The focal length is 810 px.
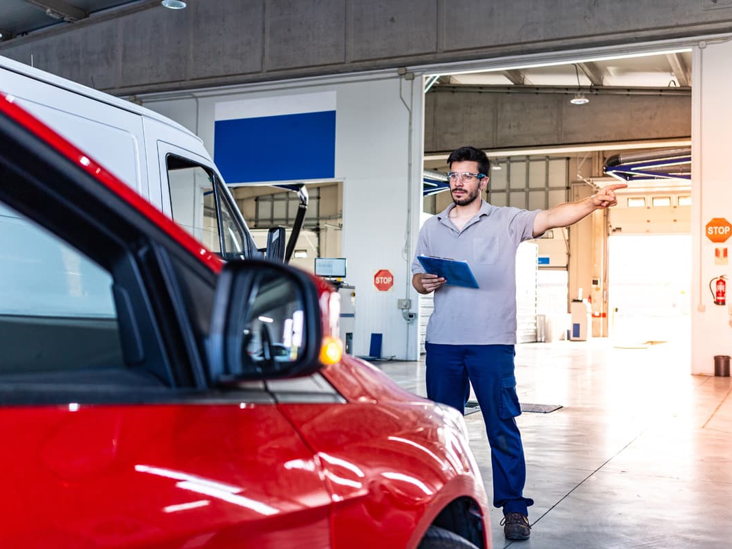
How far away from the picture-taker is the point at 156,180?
3.74m

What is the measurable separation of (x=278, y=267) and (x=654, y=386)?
31.8 ft

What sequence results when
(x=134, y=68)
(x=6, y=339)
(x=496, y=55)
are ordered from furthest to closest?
1. (x=134, y=68)
2. (x=496, y=55)
3. (x=6, y=339)

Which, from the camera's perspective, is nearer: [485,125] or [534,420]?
[534,420]

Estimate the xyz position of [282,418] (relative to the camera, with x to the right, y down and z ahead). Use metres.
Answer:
(-0.13, 0.22, 1.23)

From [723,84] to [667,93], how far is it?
21.7 feet

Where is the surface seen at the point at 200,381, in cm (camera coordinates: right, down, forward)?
(-23, 15, 112)

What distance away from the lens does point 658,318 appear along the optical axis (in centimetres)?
3709

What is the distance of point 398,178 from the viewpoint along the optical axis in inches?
524

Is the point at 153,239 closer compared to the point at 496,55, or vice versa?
the point at 153,239

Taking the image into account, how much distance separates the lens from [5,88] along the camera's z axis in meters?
3.12

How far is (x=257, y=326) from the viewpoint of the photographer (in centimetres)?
112

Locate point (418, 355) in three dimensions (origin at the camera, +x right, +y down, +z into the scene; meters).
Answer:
(0.86, 1.33, 13.24)

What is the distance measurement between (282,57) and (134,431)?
13554 mm

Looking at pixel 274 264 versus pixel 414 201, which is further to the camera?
pixel 414 201

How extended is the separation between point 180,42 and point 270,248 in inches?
461

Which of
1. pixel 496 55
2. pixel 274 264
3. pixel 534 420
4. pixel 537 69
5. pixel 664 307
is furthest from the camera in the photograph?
pixel 664 307

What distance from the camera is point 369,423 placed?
146 centimetres

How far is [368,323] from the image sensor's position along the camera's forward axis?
13588mm

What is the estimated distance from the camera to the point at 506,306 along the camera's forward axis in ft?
11.9

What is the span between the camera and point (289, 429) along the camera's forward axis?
123 centimetres

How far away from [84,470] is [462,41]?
12577 millimetres

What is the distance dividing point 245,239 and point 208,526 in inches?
131
